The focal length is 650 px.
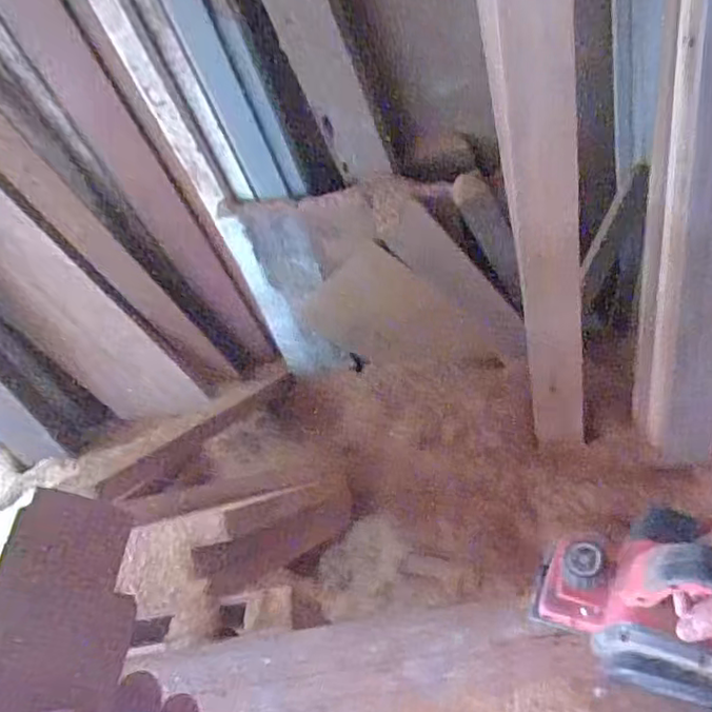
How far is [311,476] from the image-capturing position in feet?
4.31

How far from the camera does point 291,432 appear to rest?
4.792ft

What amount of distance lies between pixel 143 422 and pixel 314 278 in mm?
503

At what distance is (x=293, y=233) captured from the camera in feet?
4.40

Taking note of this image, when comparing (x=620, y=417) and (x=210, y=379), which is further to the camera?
(x=210, y=379)

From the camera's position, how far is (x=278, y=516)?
986 mm

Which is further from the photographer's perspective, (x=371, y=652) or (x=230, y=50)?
(x=230, y=50)

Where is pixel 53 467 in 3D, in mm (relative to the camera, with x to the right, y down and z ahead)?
(-593, 235, 1483)

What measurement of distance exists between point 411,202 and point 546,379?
0.45 meters

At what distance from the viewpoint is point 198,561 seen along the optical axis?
791 millimetres

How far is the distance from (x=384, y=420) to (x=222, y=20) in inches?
29.93

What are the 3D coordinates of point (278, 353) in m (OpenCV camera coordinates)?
(-0.156, 0.000, 1.527)

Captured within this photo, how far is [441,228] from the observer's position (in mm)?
1289

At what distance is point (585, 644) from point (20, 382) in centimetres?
120.0

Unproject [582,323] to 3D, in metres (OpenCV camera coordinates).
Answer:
(0.465, -0.066, 1.277)

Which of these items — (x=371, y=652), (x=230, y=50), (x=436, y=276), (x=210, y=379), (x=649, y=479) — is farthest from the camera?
(x=210, y=379)

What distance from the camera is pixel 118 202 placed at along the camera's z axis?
4.210ft

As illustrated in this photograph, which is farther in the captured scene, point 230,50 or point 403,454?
point 403,454

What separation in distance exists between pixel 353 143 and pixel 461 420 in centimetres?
59.5

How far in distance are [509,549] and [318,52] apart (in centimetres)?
94.0

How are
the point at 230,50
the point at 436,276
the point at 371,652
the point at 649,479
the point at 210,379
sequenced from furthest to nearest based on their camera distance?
the point at 210,379
the point at 436,276
the point at 649,479
the point at 230,50
the point at 371,652

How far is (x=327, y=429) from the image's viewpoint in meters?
1.49

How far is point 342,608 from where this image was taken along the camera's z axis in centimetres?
127.7
